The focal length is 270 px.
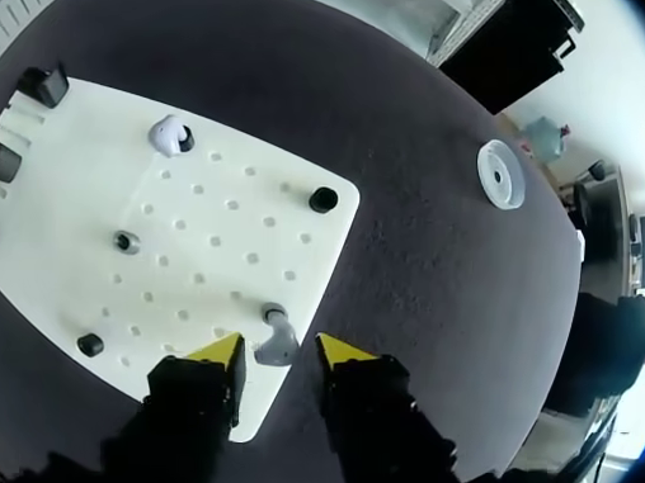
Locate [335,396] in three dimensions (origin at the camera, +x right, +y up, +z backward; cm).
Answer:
(0.6, -4.9, -7.6)

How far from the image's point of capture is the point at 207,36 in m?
0.141

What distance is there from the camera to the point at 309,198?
0.460 feet

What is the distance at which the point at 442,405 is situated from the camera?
0.162m

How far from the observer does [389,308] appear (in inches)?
6.07

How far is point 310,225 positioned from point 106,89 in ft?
0.533

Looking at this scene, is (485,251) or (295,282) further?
(485,251)

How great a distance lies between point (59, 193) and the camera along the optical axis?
97mm

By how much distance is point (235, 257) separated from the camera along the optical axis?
12.6 centimetres

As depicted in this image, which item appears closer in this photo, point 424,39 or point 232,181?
point 232,181

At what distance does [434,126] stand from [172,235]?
198 millimetres

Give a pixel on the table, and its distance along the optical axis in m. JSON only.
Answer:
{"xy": [429, 307], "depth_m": 0.163}

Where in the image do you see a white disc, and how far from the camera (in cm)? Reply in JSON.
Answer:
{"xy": [505, 173], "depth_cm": 20.5}

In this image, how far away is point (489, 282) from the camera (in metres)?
0.185

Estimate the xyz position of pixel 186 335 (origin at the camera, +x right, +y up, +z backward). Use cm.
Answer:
(-6.6, -4.7, -11.4)

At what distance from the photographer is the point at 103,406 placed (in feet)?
0.313

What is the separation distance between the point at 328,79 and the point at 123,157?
0.461ft

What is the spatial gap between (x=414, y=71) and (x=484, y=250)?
0.159 meters
